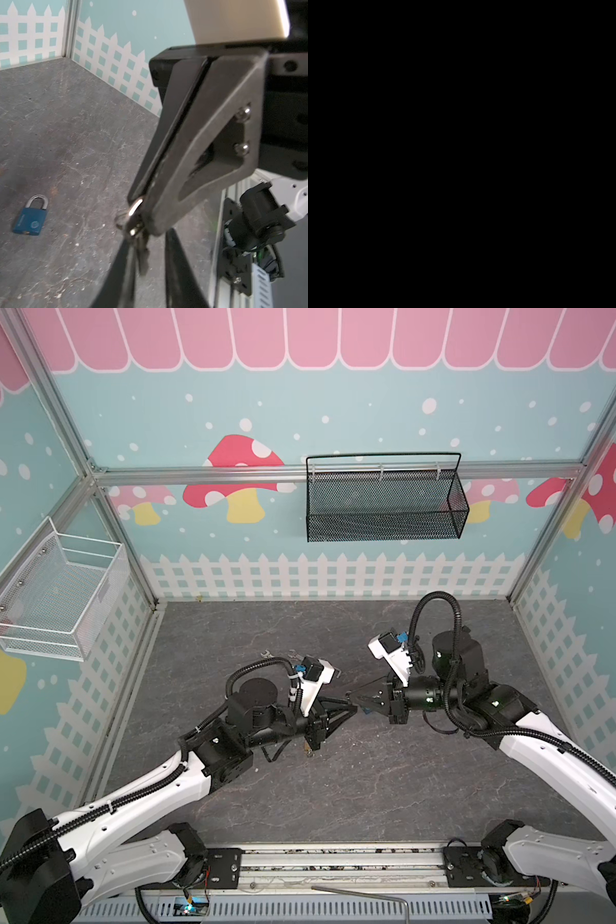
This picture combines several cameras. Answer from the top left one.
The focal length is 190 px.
Operator: How much reach is still needed along the approach axis to get level with the blue padlock at pixel <30, 221>?
Options: 36 mm | 95 mm | 59 mm | 152 mm
Robot: 152 mm
Operator: How far is the small silver key at pixel <143, 250> from where the fingertips are?
Robot: 12 mm
Operator: How much lateral travel brings the tool tip in line with the blue padlock at pixel <30, 221>?
Options: right: 184 mm | left: 184 mm
Robot: left: 184 mm
